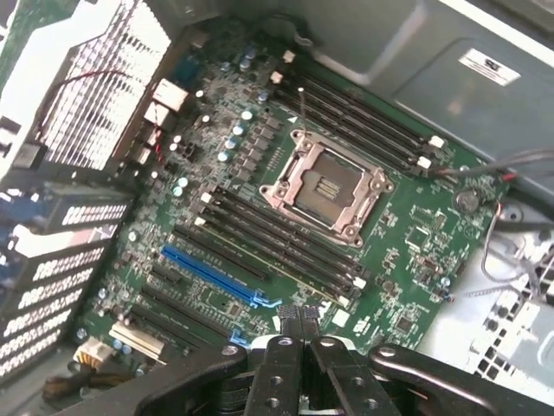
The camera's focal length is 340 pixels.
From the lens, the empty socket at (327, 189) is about 30.8cm away.
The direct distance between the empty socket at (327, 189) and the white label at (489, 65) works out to 15.1cm.
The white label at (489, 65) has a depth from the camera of 19.6cm.
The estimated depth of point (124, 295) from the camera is 31.1cm.
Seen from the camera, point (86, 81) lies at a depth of 19.9cm.
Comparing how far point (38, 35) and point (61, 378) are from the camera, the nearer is point (38, 35).
